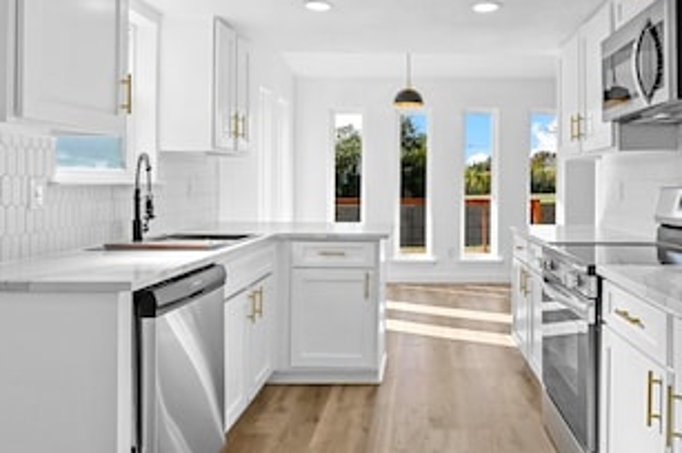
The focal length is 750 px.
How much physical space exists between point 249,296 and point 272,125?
367 cm

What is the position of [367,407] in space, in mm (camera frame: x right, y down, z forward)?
(147, 914, 3887)

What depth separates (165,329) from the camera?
2.47m

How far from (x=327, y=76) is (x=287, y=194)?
4.65 feet

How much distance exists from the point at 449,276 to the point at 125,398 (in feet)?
20.7

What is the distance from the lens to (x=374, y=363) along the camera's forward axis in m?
4.27

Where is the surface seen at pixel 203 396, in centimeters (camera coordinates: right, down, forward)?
(-48, 60, 280)

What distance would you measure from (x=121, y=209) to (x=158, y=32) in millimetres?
1076

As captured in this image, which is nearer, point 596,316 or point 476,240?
point 596,316

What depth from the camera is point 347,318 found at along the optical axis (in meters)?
4.28

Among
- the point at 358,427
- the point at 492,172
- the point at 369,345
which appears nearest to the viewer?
the point at 358,427

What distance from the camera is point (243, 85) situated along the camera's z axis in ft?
15.9

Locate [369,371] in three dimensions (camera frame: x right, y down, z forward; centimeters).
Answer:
(17, 81, 430)

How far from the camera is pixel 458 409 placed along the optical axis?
3822 mm

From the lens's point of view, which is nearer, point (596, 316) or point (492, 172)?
point (596, 316)

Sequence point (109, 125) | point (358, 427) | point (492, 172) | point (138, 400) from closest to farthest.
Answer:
1. point (138, 400)
2. point (109, 125)
3. point (358, 427)
4. point (492, 172)

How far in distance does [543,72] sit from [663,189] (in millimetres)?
4577

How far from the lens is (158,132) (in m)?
4.24

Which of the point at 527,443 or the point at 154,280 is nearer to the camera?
the point at 154,280

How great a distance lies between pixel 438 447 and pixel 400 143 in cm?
540

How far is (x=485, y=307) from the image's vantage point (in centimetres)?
675

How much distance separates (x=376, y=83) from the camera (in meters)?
8.29

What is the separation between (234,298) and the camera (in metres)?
3.48
